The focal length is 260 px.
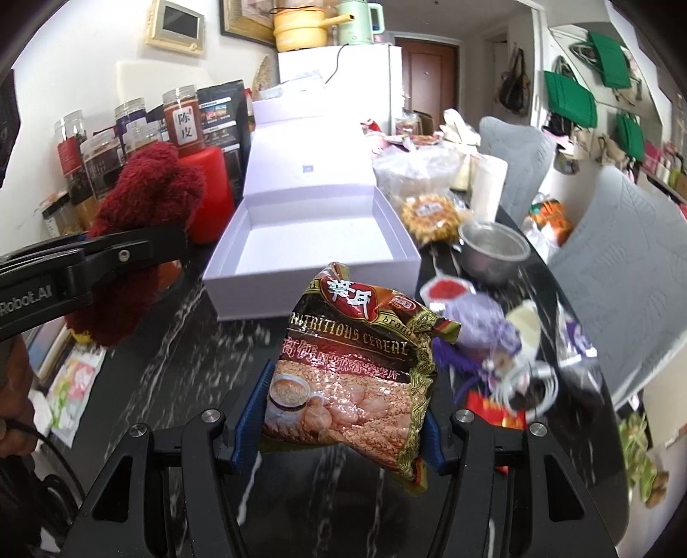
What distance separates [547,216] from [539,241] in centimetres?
31.8

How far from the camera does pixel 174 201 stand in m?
0.104

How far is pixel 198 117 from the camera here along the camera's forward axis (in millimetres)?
301

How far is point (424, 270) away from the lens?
1.068ft

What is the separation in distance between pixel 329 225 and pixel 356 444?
0.378 meters

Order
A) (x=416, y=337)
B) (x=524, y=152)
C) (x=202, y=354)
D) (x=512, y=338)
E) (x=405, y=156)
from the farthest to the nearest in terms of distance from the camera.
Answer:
1. (x=524, y=152)
2. (x=405, y=156)
3. (x=202, y=354)
4. (x=512, y=338)
5. (x=416, y=337)

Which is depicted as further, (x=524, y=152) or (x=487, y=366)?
(x=524, y=152)

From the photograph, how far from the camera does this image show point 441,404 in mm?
81

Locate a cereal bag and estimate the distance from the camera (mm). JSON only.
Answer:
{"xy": [357, 378], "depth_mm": 89}

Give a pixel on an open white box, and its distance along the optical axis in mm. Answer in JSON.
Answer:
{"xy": [314, 240], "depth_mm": 385}

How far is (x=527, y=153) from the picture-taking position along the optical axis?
0.501m

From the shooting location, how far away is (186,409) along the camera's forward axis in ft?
0.638

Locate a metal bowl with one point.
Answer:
(493, 253)

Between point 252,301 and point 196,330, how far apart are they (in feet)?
0.255

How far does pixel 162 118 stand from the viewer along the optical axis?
329 millimetres

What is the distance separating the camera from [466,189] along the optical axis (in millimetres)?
535

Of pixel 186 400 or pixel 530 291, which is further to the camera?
pixel 530 291

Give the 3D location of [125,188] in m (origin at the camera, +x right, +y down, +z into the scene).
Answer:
(-0.096, -0.047, 0.083)

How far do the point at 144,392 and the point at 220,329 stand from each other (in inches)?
4.46

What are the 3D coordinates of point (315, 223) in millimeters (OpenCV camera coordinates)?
(-37, -114, 424)
